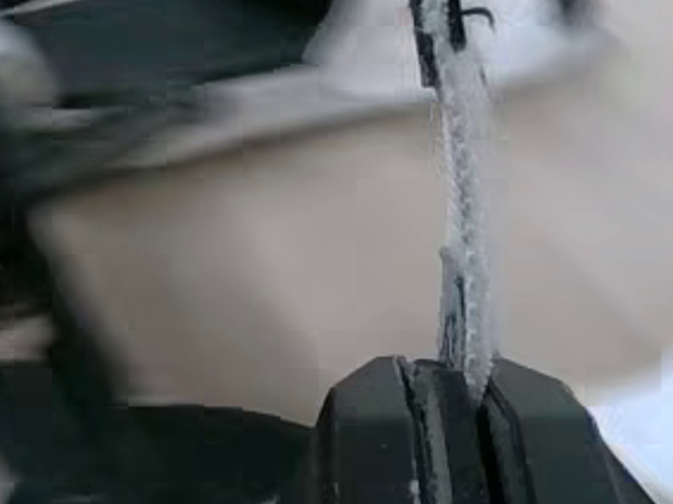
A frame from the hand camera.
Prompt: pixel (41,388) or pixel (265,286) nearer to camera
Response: pixel (41,388)

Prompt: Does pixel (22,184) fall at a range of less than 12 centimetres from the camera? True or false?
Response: false

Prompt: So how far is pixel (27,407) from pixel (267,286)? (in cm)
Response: 10

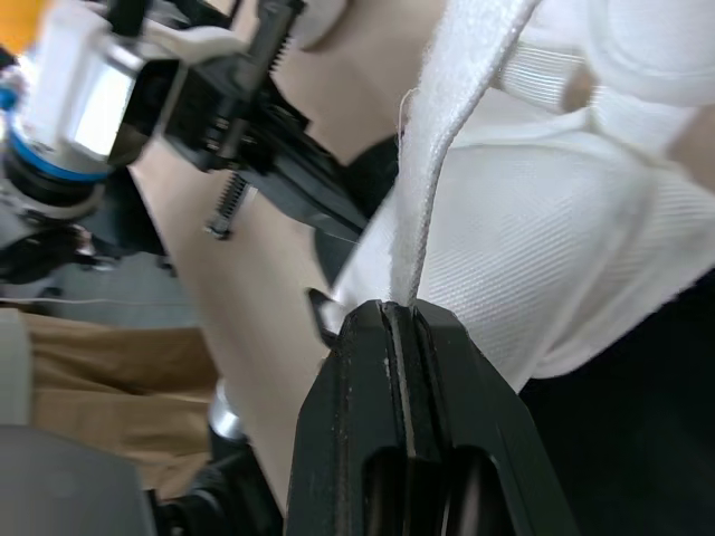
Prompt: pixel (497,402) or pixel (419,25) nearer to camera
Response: pixel (497,402)

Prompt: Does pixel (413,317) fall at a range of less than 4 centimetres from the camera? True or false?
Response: false

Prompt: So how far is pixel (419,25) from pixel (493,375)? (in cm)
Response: 22

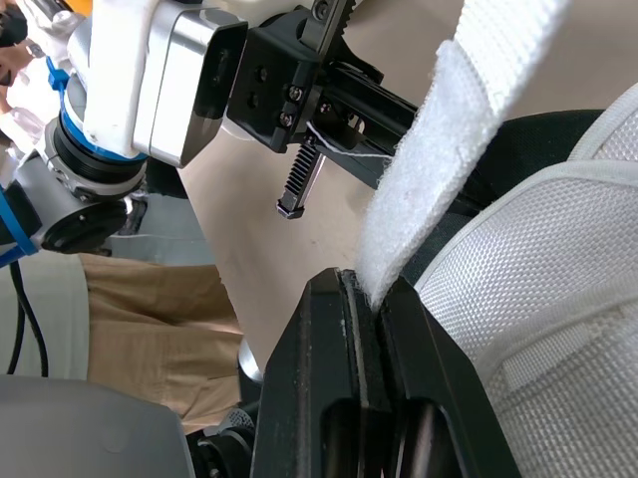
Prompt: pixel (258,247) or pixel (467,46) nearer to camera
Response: pixel (467,46)

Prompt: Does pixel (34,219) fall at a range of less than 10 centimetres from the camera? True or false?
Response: false

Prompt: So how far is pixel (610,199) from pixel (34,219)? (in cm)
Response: 32

